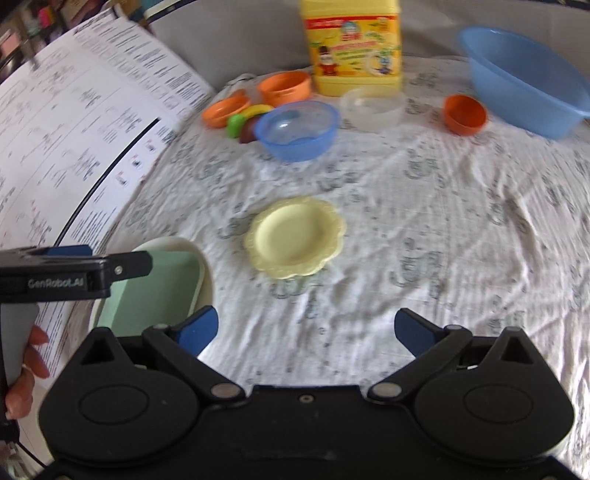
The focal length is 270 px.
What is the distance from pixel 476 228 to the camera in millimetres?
237

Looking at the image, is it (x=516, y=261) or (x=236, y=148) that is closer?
(x=516, y=261)

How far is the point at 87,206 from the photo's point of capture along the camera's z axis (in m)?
0.369

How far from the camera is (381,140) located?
330 millimetres

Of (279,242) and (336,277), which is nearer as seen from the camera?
(336,277)

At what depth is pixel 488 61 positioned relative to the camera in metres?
0.250

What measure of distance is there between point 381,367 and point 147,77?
0.723m

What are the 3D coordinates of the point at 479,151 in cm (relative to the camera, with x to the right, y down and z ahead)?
(22.9, -12.1, 29.2)

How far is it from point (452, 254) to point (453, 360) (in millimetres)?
188

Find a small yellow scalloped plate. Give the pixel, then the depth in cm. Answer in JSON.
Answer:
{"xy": [295, 236], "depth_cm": 27.2}

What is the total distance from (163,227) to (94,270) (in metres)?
0.224

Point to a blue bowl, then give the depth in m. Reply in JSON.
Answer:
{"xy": [297, 129], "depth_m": 0.369}

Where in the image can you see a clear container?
(371, 107)

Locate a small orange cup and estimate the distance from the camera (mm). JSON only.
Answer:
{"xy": [465, 115], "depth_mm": 311}

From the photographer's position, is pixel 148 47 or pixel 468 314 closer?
pixel 468 314

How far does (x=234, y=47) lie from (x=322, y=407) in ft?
2.339

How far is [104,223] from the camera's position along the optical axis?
0.386 metres

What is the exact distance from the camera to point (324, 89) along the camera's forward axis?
0.418 meters

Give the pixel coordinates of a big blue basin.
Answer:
[524, 78]

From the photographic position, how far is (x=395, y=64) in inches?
13.58

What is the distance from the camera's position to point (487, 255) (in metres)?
0.218

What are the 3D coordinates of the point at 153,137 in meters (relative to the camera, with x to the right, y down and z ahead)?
(-0.316, -0.222, 0.479)
